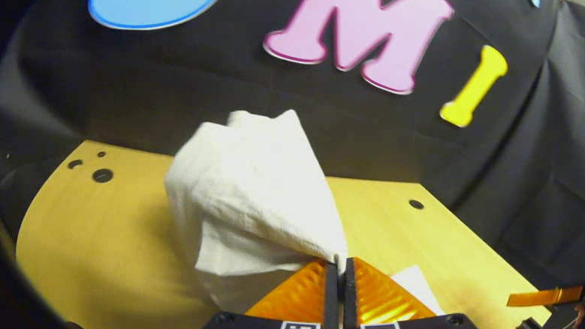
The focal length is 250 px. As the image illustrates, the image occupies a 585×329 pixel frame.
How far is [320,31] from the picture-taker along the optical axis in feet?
1.227

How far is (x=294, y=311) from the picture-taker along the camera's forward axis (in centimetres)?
8.6

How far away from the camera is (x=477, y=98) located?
48.3 cm

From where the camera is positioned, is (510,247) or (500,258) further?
(510,247)

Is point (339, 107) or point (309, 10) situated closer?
point (309, 10)

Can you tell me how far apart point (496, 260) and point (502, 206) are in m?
0.398

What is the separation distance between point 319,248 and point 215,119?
422 mm

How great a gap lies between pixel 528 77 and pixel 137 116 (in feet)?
3.550

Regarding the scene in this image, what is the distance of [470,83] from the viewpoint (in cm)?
45.2

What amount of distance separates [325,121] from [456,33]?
1.264 feet

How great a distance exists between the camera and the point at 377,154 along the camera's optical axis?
0.610m

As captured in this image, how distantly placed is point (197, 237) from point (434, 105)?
0.588 metres

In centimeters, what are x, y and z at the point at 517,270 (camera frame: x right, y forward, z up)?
(84.5, 54.0, -51.6)

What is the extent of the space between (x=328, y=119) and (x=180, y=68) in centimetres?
33.6

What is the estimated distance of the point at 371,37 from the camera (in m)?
0.384

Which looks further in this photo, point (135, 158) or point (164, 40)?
point (135, 158)

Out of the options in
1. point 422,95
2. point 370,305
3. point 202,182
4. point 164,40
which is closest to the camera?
point 370,305

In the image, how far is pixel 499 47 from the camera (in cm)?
37.0

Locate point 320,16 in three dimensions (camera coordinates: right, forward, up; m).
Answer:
(0.035, 0.352, 0.297)

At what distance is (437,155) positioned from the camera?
630 mm

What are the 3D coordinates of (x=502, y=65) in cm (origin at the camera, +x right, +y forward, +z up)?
(55.2, 40.8, 30.5)

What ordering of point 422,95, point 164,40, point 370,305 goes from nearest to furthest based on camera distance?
point 370,305 → point 164,40 → point 422,95

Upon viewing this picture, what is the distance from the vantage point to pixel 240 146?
6.26 inches
